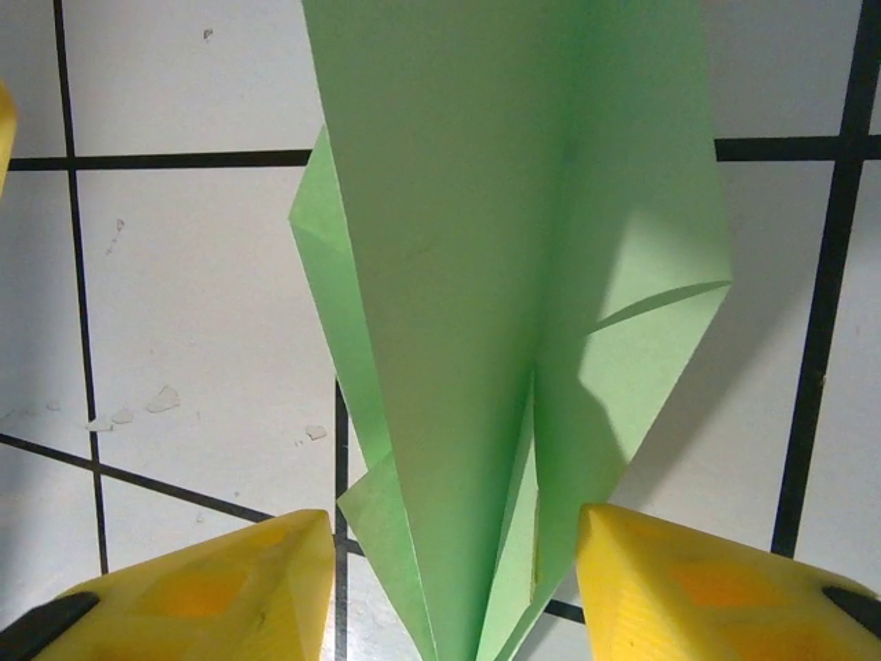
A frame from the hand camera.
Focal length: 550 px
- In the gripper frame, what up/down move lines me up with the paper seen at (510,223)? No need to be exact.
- 2 in up
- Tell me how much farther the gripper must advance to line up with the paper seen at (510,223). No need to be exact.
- approximately 1 in
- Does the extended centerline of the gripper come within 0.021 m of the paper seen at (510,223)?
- no
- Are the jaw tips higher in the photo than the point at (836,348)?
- no
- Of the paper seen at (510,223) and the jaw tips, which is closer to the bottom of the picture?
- the jaw tips
